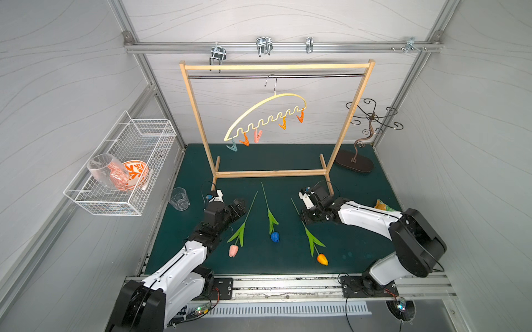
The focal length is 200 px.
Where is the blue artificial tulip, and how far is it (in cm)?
(275, 237), 85.3 cm
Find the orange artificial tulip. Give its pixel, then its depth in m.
(321, 259), 0.796 m
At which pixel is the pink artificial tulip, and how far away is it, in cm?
(233, 249), 81.7 cm
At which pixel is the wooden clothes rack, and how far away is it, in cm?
(217, 173), 106.1 cm
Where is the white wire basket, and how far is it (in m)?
(153, 136), 0.829 m
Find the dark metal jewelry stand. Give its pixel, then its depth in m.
(347, 159), 1.145 m
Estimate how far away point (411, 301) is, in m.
0.732
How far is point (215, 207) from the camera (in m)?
0.662
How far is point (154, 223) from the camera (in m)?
0.972
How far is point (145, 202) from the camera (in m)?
0.631
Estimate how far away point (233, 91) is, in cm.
101.0
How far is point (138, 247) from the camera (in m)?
0.843
